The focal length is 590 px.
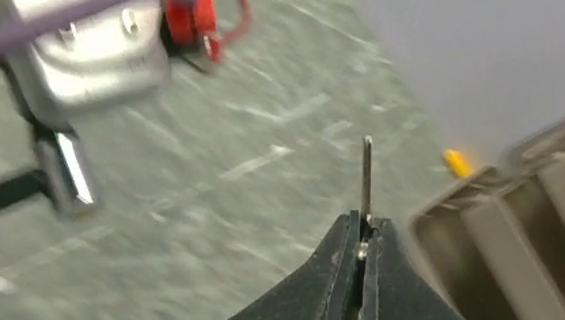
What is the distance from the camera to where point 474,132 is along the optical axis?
78.8 centimetres

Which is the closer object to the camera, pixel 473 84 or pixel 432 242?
pixel 432 242

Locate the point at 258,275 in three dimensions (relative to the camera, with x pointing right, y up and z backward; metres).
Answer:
(-0.019, -0.104, -0.543)

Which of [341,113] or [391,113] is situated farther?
[391,113]

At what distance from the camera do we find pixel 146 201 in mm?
514

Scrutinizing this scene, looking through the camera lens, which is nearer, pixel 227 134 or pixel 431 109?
pixel 227 134

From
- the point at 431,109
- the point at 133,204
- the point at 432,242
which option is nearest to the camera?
the point at 133,204

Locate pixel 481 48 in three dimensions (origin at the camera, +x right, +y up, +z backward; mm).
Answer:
(262, 148, -746)

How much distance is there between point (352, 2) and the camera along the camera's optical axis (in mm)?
847

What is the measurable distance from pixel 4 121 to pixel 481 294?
0.463 m

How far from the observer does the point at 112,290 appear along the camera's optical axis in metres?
0.463

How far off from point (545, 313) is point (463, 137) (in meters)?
0.345

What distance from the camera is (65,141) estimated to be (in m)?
0.331

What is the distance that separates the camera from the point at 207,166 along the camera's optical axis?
0.566 meters

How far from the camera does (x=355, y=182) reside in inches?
26.61

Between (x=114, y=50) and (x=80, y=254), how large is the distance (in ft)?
0.982

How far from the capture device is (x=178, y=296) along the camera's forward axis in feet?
1.611

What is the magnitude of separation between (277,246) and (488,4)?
0.418m

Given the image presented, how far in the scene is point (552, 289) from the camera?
49.2 cm

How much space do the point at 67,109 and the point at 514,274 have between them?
1.438ft

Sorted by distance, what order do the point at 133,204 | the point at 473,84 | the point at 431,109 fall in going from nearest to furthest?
the point at 133,204 → the point at 473,84 → the point at 431,109

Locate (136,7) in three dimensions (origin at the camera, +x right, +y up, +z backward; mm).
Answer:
(-46, 49, -201)

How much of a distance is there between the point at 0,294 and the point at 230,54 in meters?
0.330
